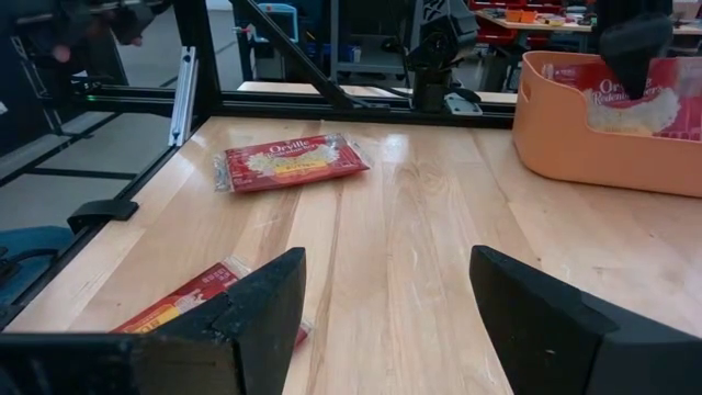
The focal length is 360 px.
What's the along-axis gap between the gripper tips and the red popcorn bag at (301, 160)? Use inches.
around 12.5 inches
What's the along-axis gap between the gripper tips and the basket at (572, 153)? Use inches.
around 11.8 inches
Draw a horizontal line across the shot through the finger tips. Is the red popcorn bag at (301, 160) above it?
yes
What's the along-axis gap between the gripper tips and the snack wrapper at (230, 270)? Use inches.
around 6.0 inches
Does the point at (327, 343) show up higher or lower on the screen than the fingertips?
lower
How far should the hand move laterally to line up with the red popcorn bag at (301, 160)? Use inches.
left: 2.9 inches
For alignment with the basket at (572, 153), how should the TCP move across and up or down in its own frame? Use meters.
right: 0.239 meters; down: 0.037 meters
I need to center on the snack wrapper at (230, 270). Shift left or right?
left
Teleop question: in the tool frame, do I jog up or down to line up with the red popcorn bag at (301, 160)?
down
